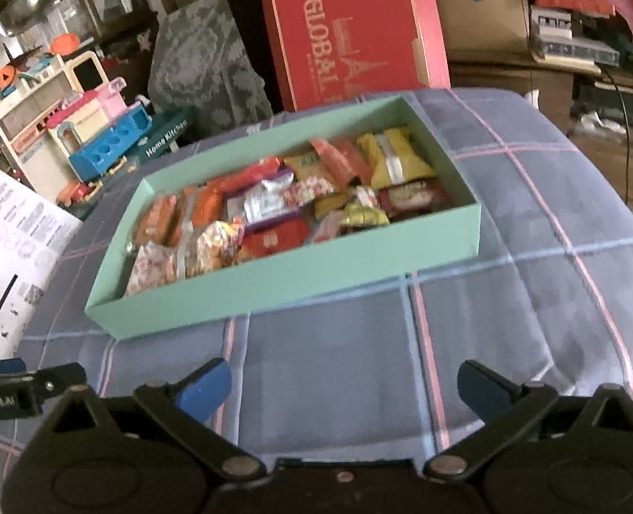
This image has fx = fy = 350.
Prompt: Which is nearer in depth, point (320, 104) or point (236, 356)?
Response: Point (236, 356)

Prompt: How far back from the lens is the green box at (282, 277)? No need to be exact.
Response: 29cm

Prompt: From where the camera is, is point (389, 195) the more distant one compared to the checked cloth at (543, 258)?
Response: Yes

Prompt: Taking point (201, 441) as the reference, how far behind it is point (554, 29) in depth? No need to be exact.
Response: 45cm

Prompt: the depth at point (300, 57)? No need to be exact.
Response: 63cm

